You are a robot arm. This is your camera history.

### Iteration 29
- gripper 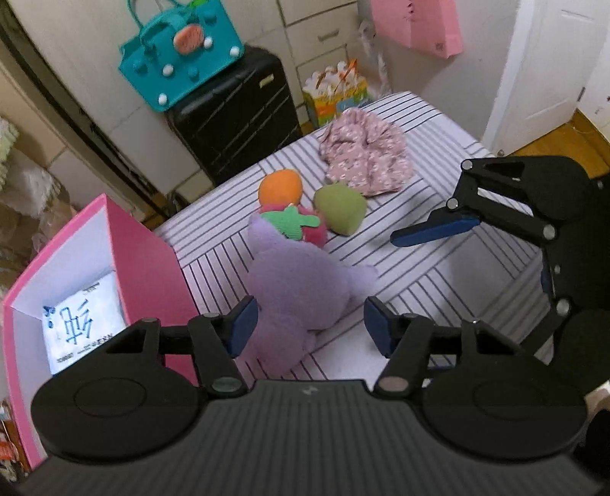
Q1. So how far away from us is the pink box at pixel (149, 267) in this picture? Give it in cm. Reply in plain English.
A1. It's 19.9 cm away.

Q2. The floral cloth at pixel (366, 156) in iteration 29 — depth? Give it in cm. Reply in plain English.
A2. The camera is 25.2 cm from the floral cloth at pixel (366, 156) in iteration 29.

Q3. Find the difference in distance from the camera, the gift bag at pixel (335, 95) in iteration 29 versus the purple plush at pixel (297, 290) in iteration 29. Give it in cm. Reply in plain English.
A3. by 82.7 cm


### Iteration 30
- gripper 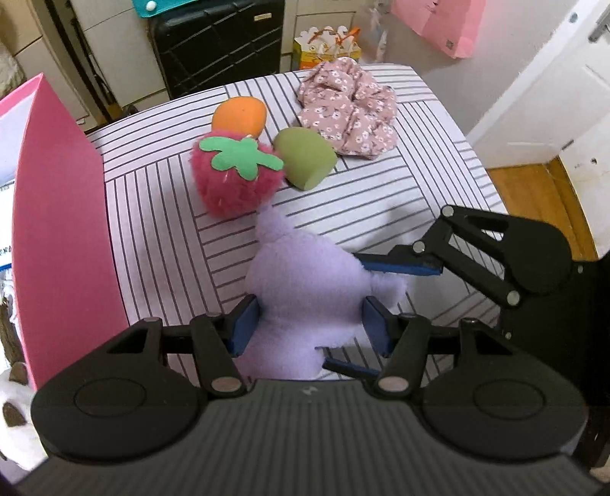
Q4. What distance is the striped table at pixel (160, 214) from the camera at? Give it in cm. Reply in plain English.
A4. Its depth is about 19.4 cm.

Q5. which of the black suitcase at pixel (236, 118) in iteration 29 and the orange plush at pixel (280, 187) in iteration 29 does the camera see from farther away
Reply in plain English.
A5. It would be the black suitcase.


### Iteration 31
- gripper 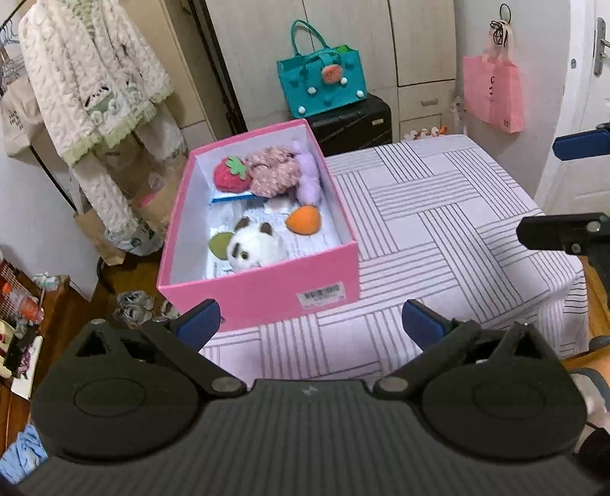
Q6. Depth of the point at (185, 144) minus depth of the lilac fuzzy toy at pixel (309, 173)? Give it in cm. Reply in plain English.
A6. The point at (185, 144) sits 78.4 cm further back.

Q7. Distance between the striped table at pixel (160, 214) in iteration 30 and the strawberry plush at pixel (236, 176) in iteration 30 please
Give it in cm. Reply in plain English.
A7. My estimate is 7.3 cm.

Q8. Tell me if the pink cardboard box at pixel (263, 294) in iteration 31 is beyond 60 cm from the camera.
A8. no

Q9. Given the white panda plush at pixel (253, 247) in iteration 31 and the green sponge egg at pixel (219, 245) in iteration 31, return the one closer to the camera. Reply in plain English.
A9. Should be the white panda plush.

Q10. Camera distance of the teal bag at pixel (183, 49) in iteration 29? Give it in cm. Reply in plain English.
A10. 52.1 cm.

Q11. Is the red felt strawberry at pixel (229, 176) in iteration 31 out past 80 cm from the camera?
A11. no

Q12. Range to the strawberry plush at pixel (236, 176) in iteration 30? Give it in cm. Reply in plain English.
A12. It's 17.3 cm away.

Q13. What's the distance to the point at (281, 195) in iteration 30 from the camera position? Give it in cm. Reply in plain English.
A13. 21.2 cm.

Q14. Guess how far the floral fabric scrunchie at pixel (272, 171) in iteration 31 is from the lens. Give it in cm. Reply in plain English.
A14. 41.4 cm.

